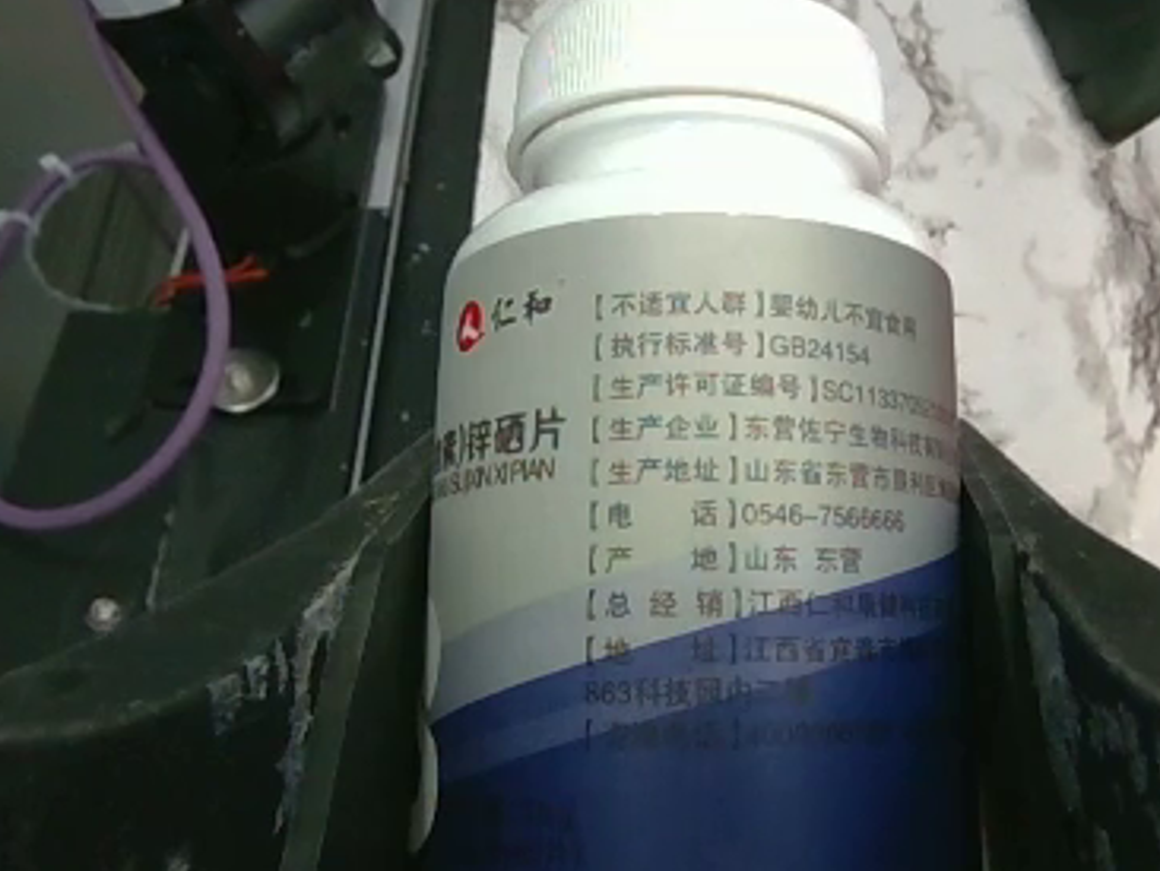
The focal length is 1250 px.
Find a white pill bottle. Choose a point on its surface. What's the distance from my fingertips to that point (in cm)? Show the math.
Where the fingertips would meet: at (708, 453), depth: about 14.9 cm
White pill bottle: at (698, 812), depth: about 8.9 cm
Ahead = object depth - fingertip depth = 8.9 - 14.9 = -6.0 cm
Right of the fingertips: about 0.2 cm
Down from the fingertips: about 1.8 cm
Straight-line distance = sqrt(ahead^2 + right^2 + down^2) = sqrt((-6.0)^2 + 0.2^2 + 1.8^2) = 6.3 cm
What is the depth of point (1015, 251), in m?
0.578
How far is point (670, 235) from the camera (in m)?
0.103
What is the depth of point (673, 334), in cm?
10.0
